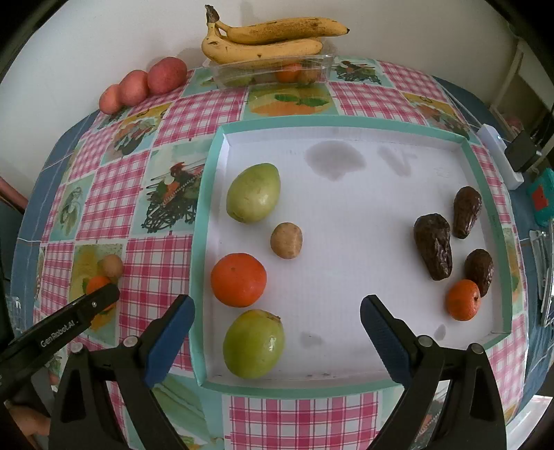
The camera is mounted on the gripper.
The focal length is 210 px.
If the robot grabbed the green fruit at (x=255, y=339) when it meant to grab the dark wrinkled avocado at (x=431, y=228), did it err to the left or right?
A: right
B: left
B
Scanning the image left to right, which of the dark wrinkled avocado or the orange at (x=239, y=277) would the arm reach last?
A: the orange
B: the dark wrinkled avocado
B
Plotting raw top-origin pixel (x, y) centers on a standard y-up chart, which point sits nearer the chart's top, the dark wrinkled avocado or the green fruit at (x=255, y=339)?
A: the green fruit
B: the dark wrinkled avocado
A
Measuring distance in pixels from the image's bottom edge, which of the green fruit at (x=255, y=339) or the dark wrinkled avocado is farther?
A: the dark wrinkled avocado
B: the green fruit
A
